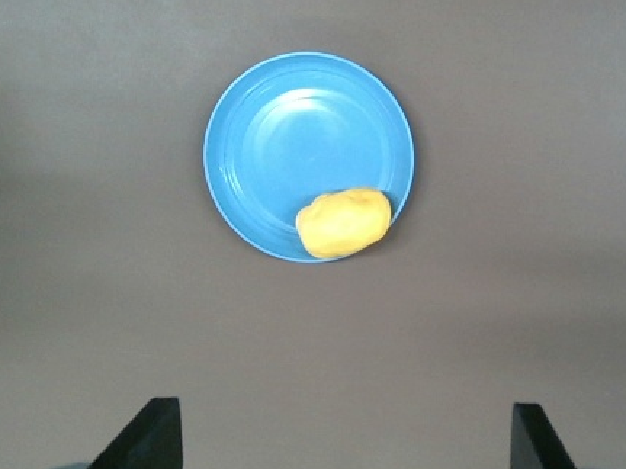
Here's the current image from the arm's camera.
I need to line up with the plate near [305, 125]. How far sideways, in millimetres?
66 millimetres to the left.
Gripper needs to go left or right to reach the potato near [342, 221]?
Left.
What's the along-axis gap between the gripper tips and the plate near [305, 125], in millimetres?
400 millimetres.
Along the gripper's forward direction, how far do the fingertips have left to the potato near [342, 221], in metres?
0.352 metres.
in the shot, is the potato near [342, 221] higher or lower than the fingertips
Higher.
